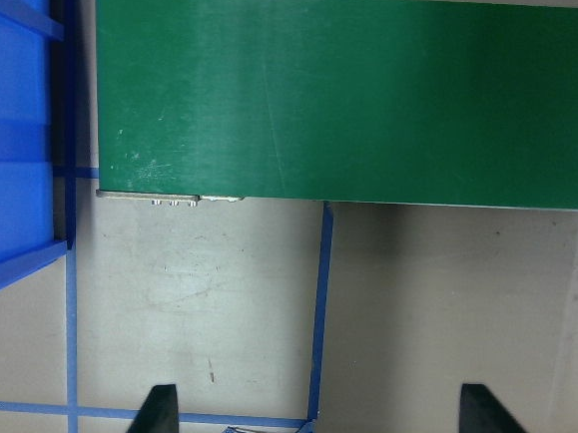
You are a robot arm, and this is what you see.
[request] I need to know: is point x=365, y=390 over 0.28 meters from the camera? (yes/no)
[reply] yes
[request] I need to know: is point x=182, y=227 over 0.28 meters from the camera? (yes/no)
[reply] yes
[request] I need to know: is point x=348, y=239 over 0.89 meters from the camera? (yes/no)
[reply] no
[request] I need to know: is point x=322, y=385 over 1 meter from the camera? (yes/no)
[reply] no
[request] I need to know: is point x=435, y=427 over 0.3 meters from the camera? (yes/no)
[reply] yes
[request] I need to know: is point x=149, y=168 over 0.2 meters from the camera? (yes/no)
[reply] yes
